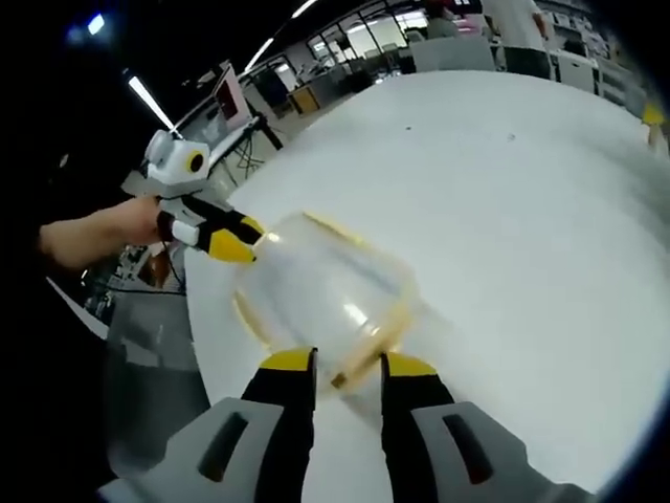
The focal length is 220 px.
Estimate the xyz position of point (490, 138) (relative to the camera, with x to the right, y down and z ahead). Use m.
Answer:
(0.242, -0.193, 0.270)

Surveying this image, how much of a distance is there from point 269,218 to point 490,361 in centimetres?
41.8

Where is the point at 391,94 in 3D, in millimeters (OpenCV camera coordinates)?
(165, -555, 608)

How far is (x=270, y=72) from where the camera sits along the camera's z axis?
3.931m

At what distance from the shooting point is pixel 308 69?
12.454ft

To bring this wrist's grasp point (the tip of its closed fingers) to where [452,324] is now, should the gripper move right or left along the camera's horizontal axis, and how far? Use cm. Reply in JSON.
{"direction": "right", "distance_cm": 8.2}

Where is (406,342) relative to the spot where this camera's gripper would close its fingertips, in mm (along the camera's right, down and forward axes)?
(44, 19, 50)

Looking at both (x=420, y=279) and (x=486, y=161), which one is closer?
(x=420, y=279)

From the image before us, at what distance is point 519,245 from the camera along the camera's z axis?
169 millimetres

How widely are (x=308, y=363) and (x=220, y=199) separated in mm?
254

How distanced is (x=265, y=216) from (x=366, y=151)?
243 millimetres

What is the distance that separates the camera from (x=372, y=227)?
0.903ft

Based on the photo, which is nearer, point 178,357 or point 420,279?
point 420,279

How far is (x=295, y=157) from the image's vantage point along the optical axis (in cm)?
57.6

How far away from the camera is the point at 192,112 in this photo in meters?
3.850

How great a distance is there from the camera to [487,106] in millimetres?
332

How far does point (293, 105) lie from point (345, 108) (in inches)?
183.06

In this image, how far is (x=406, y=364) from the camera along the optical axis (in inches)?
3.62

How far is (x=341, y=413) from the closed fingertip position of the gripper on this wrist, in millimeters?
92

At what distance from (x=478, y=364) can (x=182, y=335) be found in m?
0.501

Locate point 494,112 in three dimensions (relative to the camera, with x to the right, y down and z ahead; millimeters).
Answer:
(313, -297, 308)

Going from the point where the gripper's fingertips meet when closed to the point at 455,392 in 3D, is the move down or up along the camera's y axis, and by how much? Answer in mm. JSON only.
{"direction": "down", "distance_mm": 50}

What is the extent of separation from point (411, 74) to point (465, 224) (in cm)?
96.0

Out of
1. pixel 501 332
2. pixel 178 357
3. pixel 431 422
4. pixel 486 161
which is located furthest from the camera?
pixel 178 357

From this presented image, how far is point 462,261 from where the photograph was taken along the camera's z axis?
0.634 ft

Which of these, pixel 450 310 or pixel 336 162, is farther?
pixel 336 162

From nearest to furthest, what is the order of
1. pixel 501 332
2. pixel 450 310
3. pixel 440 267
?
pixel 501 332 → pixel 450 310 → pixel 440 267
